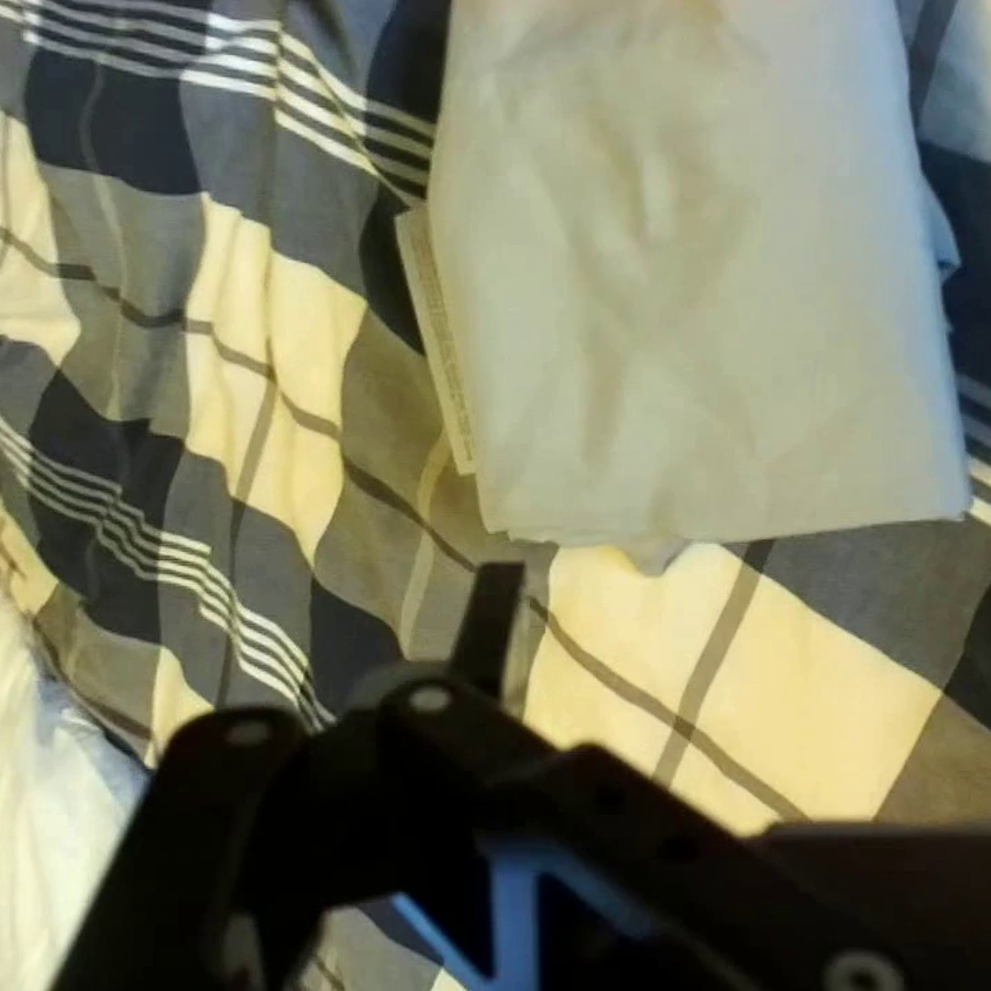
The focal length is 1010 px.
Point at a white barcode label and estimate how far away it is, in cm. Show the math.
Location: (409, 225)
Edges: (408, 212), (466, 474)
Size in the image = √((466 − 408)² + (474 − 212)²) = 268 px
True size ≈ 10.3 cm
Distance = focal length × true size / size in the image = 1010 × 10.3 / 268 = 38.8 cm
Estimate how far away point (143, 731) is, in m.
0.72
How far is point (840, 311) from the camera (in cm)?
26.3
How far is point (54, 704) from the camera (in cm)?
75.7
